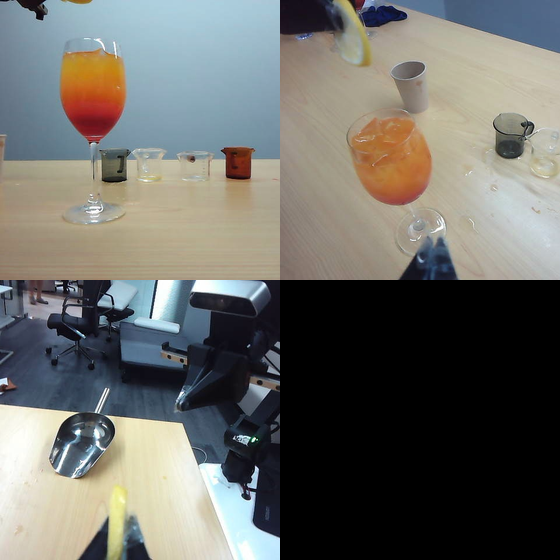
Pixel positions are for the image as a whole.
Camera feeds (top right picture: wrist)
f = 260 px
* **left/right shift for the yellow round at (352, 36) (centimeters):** left by 7.8
